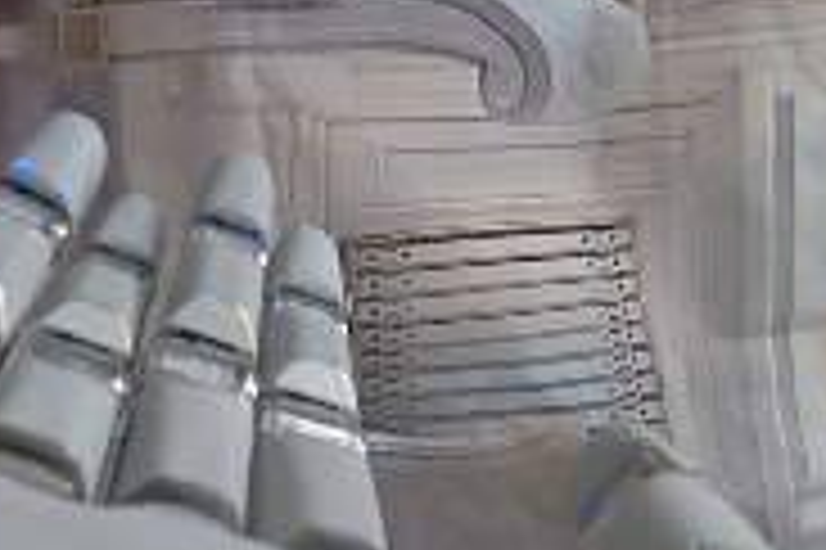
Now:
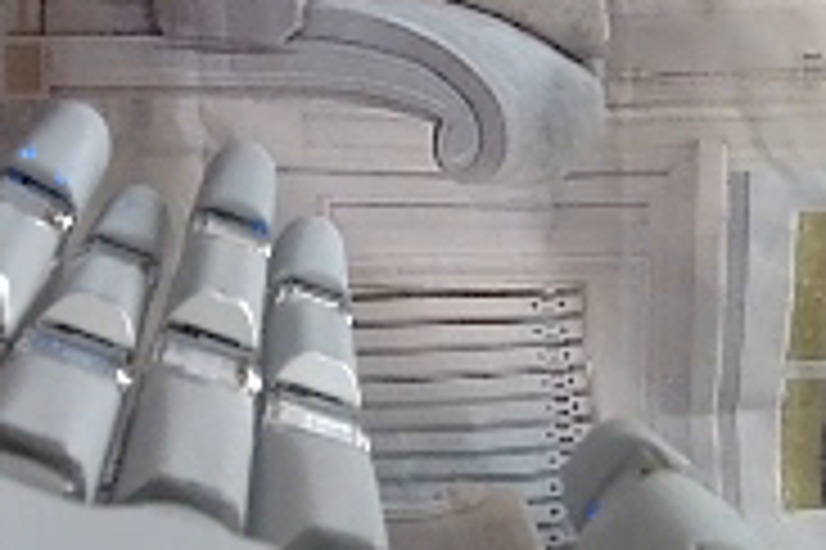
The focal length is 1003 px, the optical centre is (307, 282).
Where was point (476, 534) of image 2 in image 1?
[540, 466]
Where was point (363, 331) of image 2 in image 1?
[421, 278]
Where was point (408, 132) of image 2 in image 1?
[455, 78]
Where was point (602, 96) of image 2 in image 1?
[644, 30]
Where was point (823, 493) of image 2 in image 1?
out of view
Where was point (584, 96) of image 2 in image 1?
[626, 32]
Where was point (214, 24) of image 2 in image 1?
out of view
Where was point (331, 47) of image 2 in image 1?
out of view
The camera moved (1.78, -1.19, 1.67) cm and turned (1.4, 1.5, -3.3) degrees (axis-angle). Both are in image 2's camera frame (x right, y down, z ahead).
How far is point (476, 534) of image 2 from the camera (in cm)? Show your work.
In image 1: (540, 466)
Lens distortion: small, but non-square pixels can throw off triangulation
Estimated depth: about 54.3 cm
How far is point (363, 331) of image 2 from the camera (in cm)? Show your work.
In image 1: (421, 278)
Lens distortion: small
Without the rotation = (421, 278) rotated by (-1.4, -1.5, 3.3) degrees = (394, 308)
Shift in x = 394 - 363 = 31 px
Pixels from centre = 394 - 307 = 87 px
Depth = (focal length * move right - pixels from centre * move ahead) / shift = (1003 * 1.78 - 87 * 1.67) / 31 = (1785.34 - 145.29) / 31 = 1640.05 / 31 = 52.9 cm
